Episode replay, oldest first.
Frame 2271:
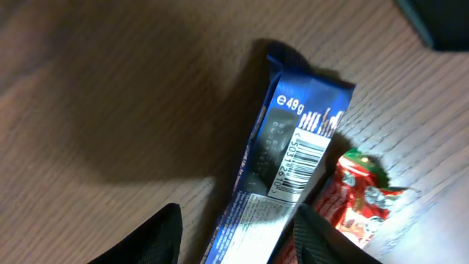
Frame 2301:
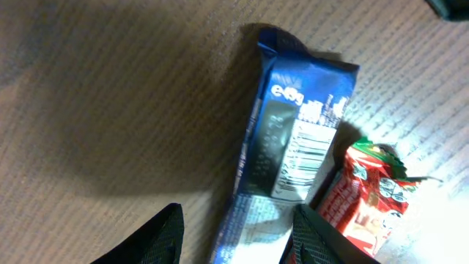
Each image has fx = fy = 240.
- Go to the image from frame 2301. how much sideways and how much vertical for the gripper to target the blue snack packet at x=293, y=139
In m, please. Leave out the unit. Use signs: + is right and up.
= [+0.021, +0.033]
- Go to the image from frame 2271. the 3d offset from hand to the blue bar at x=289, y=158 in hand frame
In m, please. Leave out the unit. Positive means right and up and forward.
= [+0.021, +0.022, +0.008]
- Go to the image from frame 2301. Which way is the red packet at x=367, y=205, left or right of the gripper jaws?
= right
